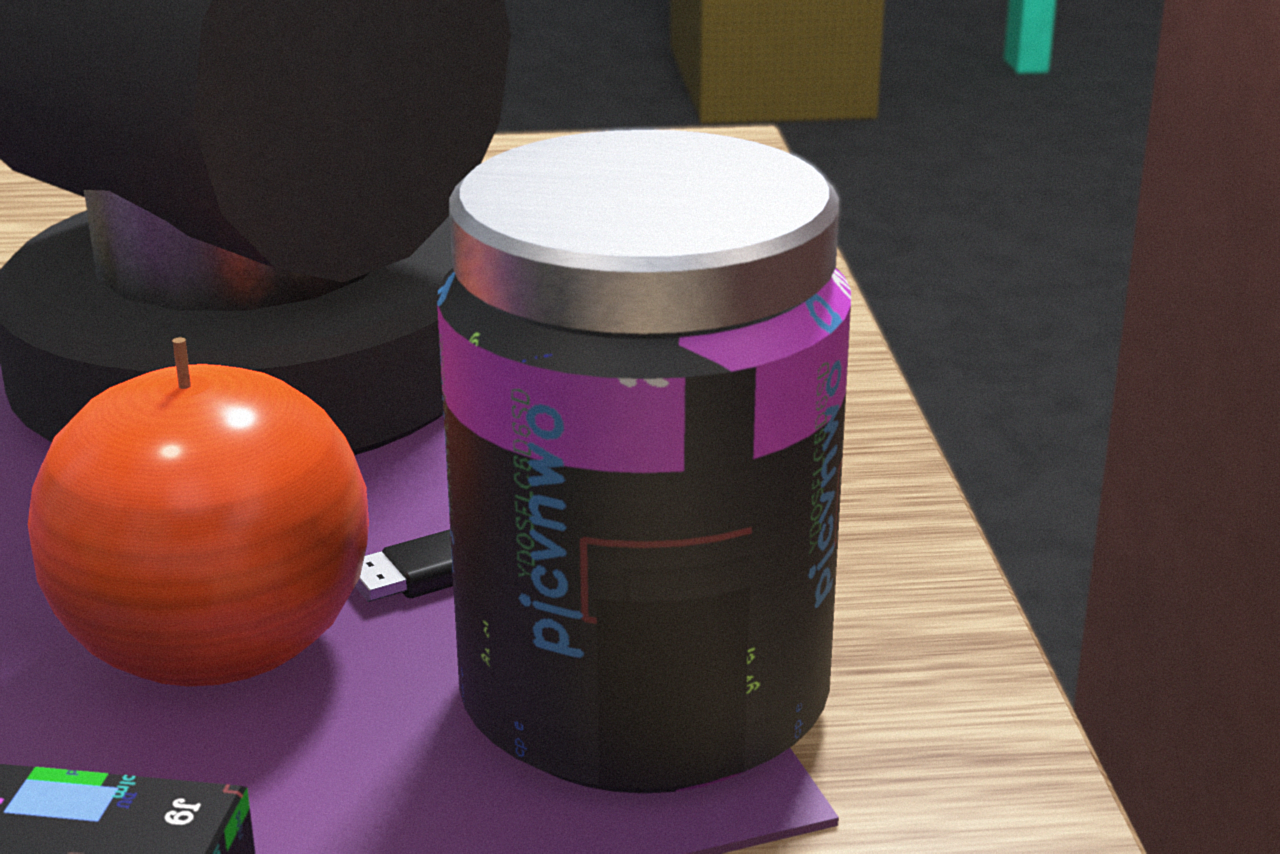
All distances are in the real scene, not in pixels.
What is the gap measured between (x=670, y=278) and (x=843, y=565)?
148mm

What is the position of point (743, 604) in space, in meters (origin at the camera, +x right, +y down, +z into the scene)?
(0.019, 0.032, 0.333)

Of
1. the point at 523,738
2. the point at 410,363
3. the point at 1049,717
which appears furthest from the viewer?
the point at 410,363

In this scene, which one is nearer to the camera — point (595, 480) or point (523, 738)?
point (595, 480)

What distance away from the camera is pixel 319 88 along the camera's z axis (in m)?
0.439

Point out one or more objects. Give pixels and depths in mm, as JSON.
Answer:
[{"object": "jar", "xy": [644, 452], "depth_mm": 314}]

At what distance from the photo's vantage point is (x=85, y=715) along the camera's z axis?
37.8 cm

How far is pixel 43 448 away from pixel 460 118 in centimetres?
13.9

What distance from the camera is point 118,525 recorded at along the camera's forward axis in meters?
0.351

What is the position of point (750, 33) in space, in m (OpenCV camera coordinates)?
(0.200, -0.713, 3.337)

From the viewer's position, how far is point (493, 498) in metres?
0.331

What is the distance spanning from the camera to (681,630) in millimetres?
331

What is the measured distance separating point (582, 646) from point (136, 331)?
0.185 meters

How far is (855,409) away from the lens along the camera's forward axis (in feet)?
1.661

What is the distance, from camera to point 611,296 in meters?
0.305

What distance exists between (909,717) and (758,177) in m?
0.119

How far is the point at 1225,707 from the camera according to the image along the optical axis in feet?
2.306

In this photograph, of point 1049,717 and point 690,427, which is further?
point 1049,717
